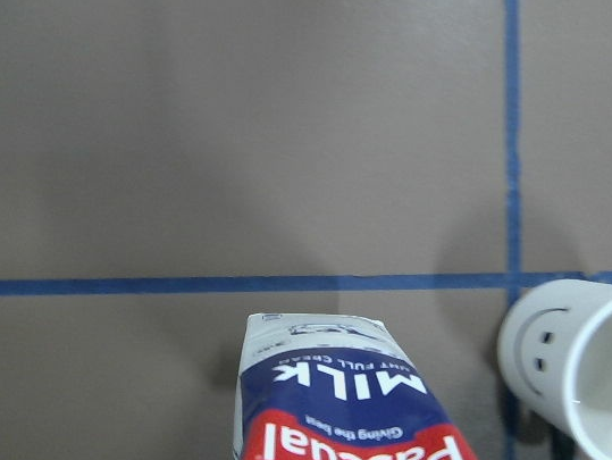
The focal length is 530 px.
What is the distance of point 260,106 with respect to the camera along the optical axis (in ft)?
1.082

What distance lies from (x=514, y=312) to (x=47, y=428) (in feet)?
0.968

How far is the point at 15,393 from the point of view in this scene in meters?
0.318

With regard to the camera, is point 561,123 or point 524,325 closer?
point 524,325

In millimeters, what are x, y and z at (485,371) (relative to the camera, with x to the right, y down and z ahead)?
(116, 92, 339)

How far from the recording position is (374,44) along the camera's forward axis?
33.5 centimetres

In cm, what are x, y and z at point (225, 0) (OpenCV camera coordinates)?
(-5.0, -14.2, 32.9)

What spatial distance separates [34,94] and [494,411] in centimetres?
34.8

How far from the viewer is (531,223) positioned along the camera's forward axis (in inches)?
13.50

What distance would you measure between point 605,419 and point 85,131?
35.5 cm

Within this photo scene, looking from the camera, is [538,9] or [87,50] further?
[538,9]

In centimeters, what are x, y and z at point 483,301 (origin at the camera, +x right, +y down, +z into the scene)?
(11.4, 4.6, 34.0)

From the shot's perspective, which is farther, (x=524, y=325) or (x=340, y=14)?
(x=340, y=14)

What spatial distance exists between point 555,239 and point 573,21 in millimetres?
143

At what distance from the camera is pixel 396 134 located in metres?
0.336

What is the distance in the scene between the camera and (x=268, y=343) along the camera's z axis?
0.219 metres

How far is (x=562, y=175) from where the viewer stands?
0.345 m

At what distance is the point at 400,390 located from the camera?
0.587 ft

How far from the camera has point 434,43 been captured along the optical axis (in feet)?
1.110

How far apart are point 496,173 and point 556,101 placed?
0.204 feet

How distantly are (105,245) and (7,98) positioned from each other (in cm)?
10.6
